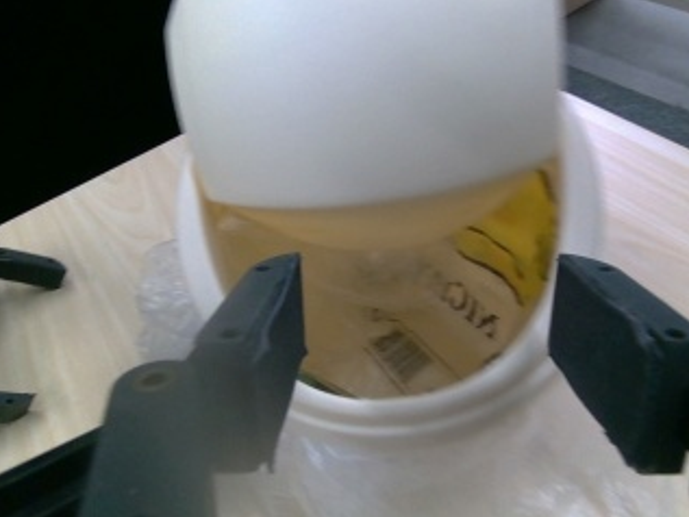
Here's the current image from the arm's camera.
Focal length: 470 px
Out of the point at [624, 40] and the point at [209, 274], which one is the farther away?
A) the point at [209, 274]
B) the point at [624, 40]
B)
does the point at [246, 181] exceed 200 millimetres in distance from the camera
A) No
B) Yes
A)
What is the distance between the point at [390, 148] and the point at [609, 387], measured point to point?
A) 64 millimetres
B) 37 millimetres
A)
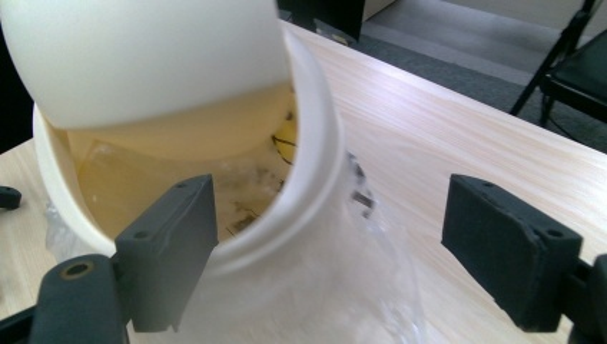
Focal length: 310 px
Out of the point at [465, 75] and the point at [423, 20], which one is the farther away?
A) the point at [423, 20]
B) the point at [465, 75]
A)
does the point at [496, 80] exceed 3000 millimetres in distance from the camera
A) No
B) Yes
A)
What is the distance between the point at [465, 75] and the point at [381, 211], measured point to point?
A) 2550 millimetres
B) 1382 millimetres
B)
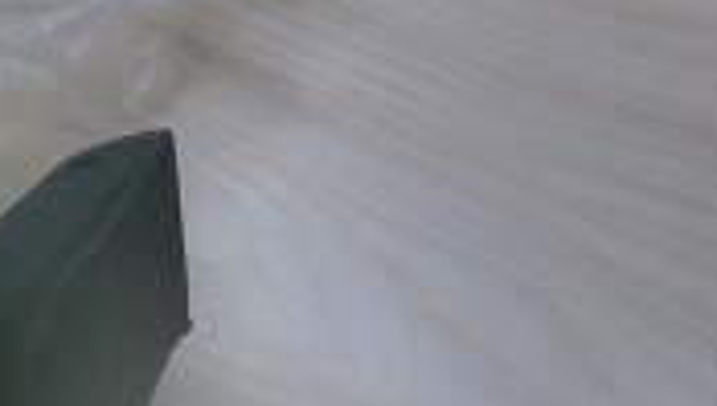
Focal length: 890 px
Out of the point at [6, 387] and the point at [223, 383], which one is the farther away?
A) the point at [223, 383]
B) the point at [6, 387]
A)
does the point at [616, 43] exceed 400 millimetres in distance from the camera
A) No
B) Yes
A)
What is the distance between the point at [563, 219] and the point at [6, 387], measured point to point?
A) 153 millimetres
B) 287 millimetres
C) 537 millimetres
A)
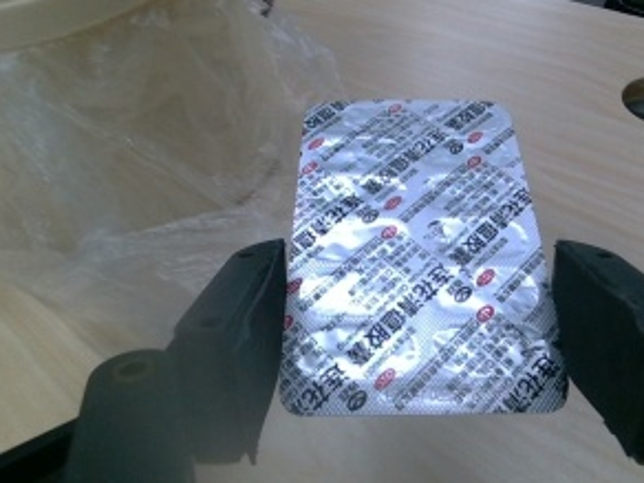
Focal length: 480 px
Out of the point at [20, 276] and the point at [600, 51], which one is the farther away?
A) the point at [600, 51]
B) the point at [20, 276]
A)
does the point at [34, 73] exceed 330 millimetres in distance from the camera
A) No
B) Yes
A)
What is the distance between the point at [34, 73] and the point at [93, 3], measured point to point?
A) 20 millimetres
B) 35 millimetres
B)
